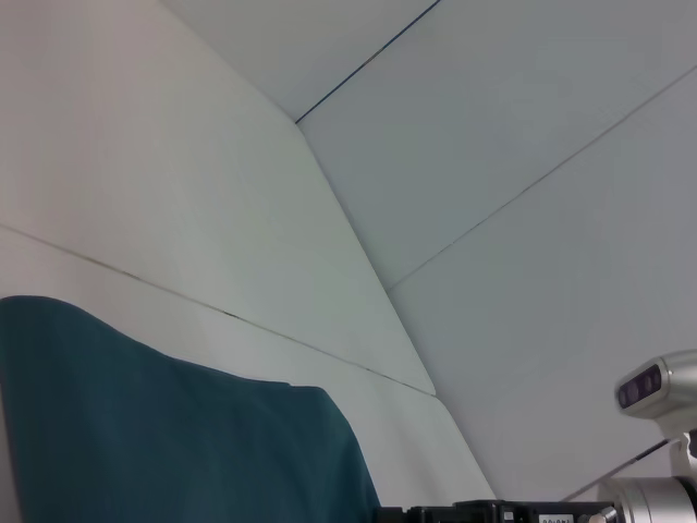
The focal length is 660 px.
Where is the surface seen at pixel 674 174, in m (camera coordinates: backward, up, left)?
(-0.866, 0.118, -0.430)

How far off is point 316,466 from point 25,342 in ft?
0.823

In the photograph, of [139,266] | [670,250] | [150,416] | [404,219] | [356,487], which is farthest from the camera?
[404,219]

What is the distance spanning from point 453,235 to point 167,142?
0.497m

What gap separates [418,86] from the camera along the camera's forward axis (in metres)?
1.103

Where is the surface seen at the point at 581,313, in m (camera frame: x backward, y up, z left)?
(-0.881, -0.062, -0.316)

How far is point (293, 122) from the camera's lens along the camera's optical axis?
3.948 feet

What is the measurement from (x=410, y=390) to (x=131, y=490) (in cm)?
53.4

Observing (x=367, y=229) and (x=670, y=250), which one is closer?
(x=670, y=250)

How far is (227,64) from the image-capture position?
1050 mm

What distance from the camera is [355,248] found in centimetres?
103.6

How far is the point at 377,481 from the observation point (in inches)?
23.22

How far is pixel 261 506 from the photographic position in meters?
0.421

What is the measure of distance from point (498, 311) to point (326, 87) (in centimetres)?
51.1

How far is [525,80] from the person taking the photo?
1007 millimetres

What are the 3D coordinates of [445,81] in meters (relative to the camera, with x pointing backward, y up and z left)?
(-1.079, 0.300, -0.169)

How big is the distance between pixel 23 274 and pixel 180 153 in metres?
0.319

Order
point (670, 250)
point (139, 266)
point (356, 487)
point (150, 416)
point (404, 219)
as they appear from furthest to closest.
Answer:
point (404, 219), point (670, 250), point (356, 487), point (139, 266), point (150, 416)

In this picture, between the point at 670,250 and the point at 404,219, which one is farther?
the point at 404,219

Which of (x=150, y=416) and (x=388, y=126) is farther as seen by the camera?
(x=388, y=126)

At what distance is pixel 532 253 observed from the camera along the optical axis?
937 mm

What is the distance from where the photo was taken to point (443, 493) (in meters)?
0.712

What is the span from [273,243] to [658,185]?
20.19 inches
